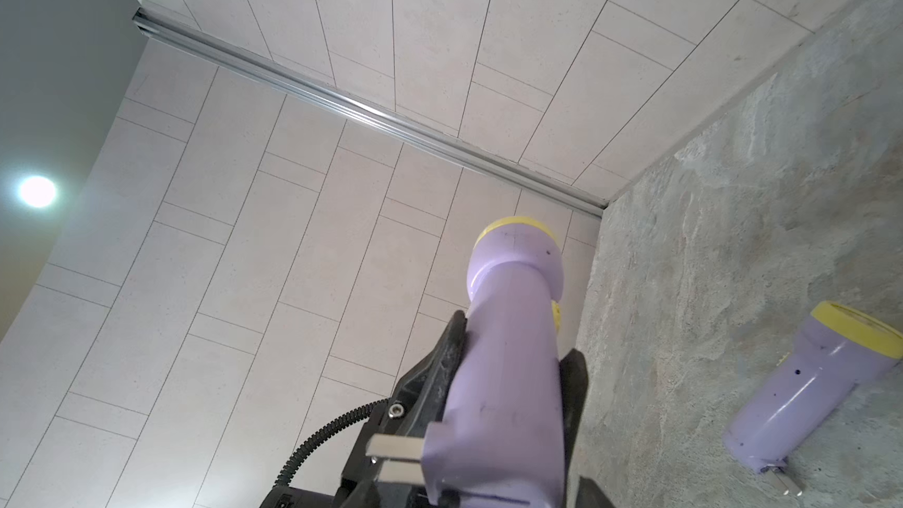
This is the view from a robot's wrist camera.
[request] How much lateral travel brings the tool tip in line with the lilac flashlight near (847, 347)?
[A] right by 233 millimeters
[B] left by 233 millimeters
[reply] [A]
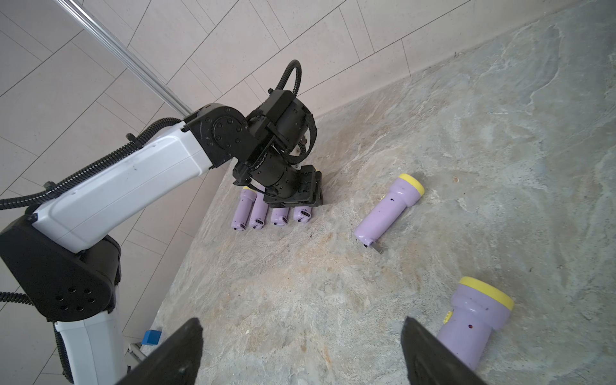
[request] How much lateral travel brings the tool tip in line with the glossy lilac plastic flashlight near (407, 190)?
[A] right by 165 millimeters
[B] left by 165 millimeters
[reply] [A]
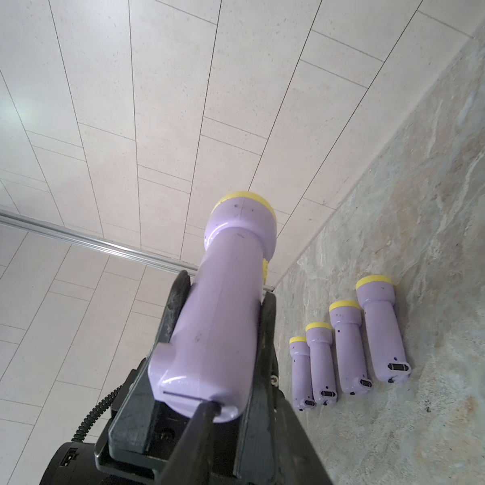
[request] How much lateral travel brings the tool tip in line with the lilac plastic flashlight near (374, 287)?
[A] left by 179 millimeters
[B] right by 179 millimeters
[reply] [B]
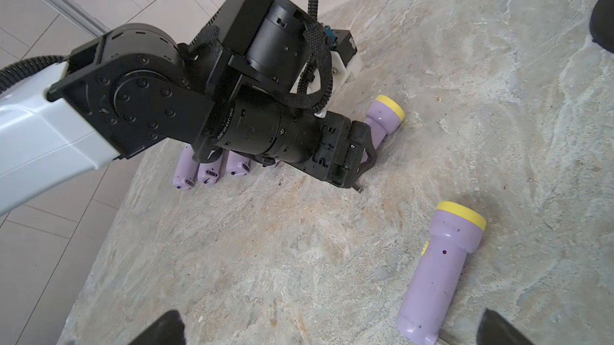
[request] How much lateral travel brings the tool tip in line with the lilac flashlight near (456, 226)?
[A] left by 119 millimeters
[B] right by 119 millimeters
[reply] [B]
